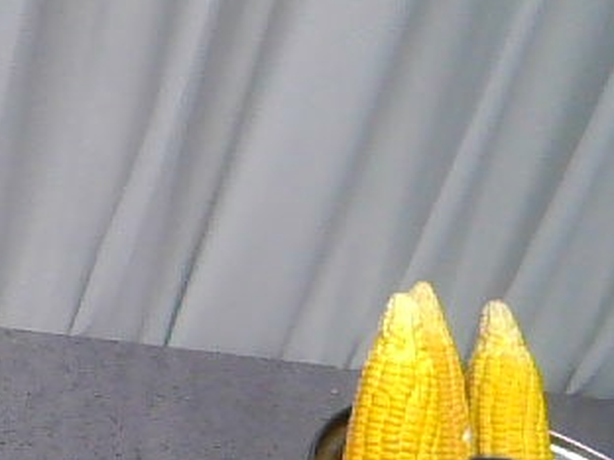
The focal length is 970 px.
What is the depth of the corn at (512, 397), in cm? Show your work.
True span ≈ 3.7 cm
Endpoints: (471, 403), (541, 394)
Apparent span = √((541 - 471)² + (403 - 394)²) = 71 px
Distance = focal length × true span / apparent span = 970 × 3.7 / 71 = 50.5 cm
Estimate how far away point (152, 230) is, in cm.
75.9
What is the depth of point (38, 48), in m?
0.679
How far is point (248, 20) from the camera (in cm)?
72.8
